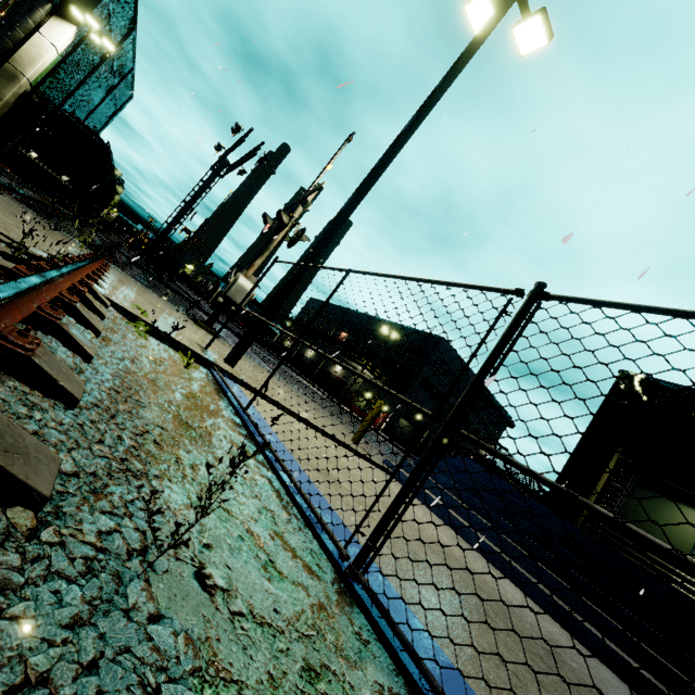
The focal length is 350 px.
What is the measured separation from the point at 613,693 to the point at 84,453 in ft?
17.3

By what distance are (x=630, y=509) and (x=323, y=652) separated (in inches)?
446

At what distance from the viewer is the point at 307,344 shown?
3797mm

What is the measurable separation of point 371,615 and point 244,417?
2486mm

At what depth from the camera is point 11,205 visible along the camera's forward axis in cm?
630

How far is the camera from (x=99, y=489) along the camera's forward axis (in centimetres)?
132

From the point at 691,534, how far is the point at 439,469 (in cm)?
597

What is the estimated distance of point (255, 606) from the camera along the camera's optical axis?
1355 millimetres

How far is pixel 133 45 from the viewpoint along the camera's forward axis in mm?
30625

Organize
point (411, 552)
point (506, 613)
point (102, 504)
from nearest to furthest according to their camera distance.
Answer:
point (102, 504)
point (411, 552)
point (506, 613)

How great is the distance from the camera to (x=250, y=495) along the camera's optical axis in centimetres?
223

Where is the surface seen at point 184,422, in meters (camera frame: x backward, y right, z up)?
(-2.62, -1.23, -0.57)

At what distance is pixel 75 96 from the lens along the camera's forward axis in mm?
27688

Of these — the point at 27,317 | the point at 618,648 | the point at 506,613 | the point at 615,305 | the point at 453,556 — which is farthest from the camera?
the point at 618,648

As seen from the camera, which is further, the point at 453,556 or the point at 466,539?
the point at 466,539

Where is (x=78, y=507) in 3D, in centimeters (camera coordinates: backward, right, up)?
(-113, -88, -52)

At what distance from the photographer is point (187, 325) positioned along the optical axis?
24.9 ft

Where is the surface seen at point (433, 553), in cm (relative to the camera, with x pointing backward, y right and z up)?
(-390, 97, -231)

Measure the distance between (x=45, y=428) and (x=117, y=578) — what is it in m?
0.69

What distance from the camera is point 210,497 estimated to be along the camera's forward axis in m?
1.16

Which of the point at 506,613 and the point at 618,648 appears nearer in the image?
the point at 506,613

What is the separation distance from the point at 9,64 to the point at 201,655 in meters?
31.6

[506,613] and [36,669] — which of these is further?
[506,613]
